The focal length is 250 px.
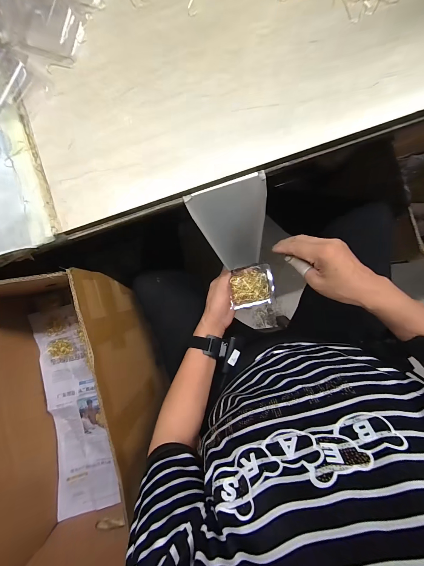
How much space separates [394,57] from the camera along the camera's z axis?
0.320 meters

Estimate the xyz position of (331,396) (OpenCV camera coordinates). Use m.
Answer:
(0.131, 0.124, 0.269)

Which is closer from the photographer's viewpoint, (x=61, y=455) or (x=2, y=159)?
(x=2, y=159)

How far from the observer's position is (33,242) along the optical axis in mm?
363

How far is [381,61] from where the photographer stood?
32.1 centimetres

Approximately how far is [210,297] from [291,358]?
0.173 meters

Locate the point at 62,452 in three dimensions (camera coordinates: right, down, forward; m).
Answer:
(-0.407, 0.460, 0.672)

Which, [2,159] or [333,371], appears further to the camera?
[2,159]

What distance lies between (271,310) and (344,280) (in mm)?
787

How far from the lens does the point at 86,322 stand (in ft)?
1.282

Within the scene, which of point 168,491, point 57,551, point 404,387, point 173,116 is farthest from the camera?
point 57,551

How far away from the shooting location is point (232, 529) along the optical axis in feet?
0.673

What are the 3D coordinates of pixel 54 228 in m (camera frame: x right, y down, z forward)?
(-0.229, -0.080, 0.360)

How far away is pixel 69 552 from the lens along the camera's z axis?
598mm

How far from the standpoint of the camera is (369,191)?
0.639 meters

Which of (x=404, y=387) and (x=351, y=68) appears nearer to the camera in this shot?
(x=404, y=387)

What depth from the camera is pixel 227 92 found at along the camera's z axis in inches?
13.03

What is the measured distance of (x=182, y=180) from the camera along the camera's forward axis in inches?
13.76

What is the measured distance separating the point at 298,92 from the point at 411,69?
0.146 m

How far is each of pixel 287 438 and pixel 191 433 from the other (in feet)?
0.643

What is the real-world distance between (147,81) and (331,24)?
0.251 m

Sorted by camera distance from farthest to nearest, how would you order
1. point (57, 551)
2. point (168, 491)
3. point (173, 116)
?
1. point (57, 551)
2. point (173, 116)
3. point (168, 491)

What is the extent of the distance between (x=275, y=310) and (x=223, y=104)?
865mm
